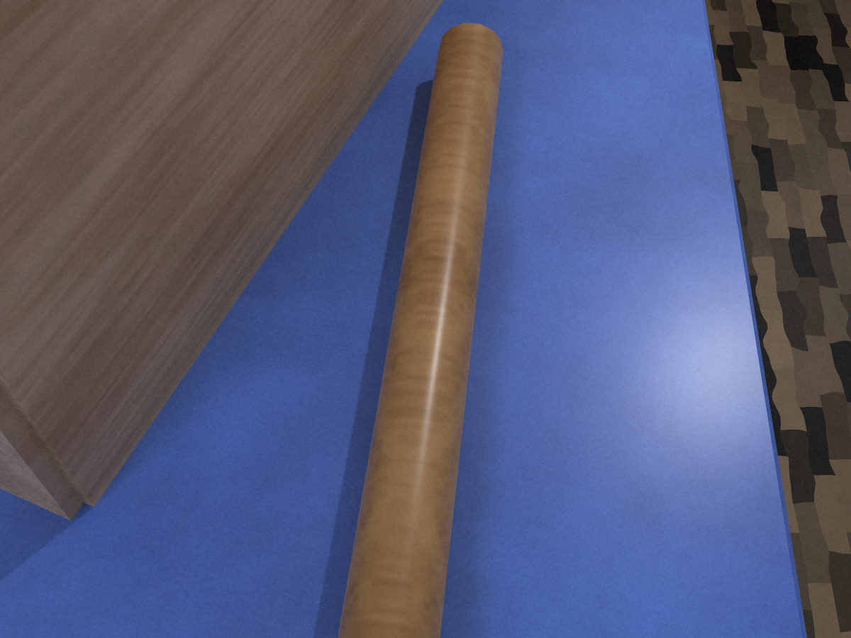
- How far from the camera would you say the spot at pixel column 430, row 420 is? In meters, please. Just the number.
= 0.246
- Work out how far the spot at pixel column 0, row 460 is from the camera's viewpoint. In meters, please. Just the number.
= 0.235
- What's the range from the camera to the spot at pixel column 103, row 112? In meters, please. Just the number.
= 0.203
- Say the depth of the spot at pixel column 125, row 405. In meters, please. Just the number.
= 0.255
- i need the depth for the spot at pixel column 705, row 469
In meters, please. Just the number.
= 0.266
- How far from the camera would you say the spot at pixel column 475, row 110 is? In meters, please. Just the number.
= 0.318
